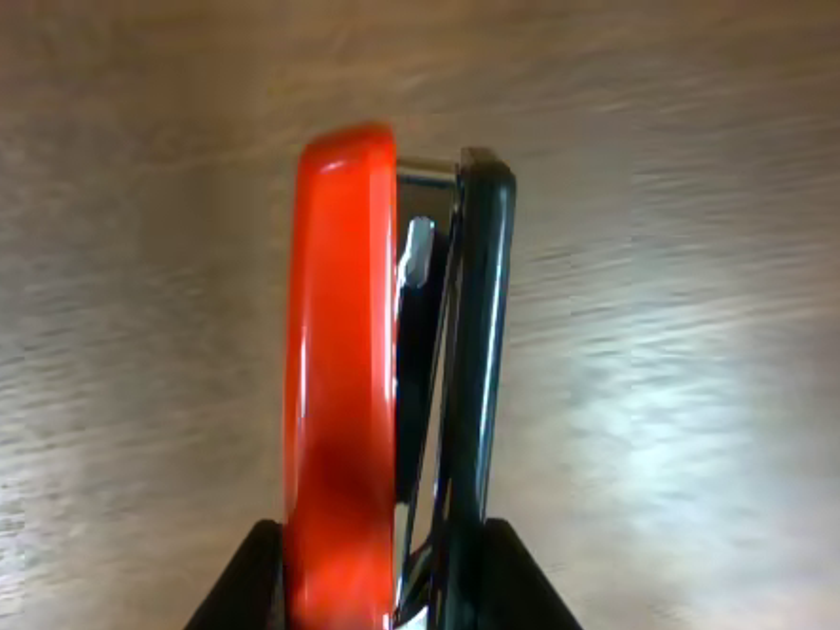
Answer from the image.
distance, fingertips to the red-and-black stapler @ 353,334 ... 1.7 inches
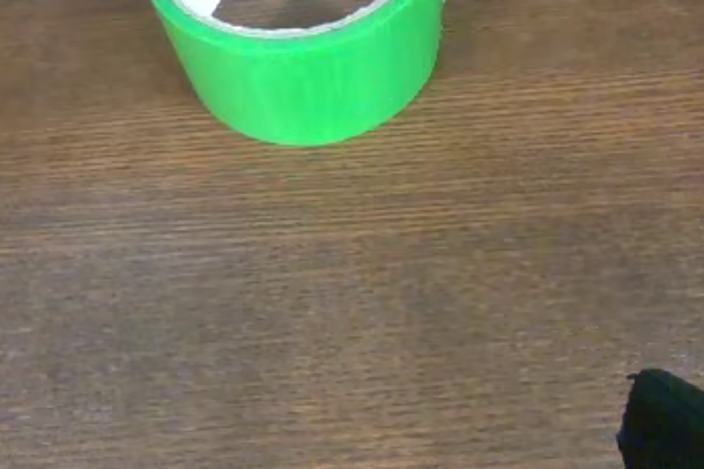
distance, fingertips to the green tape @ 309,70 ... 4.0 inches
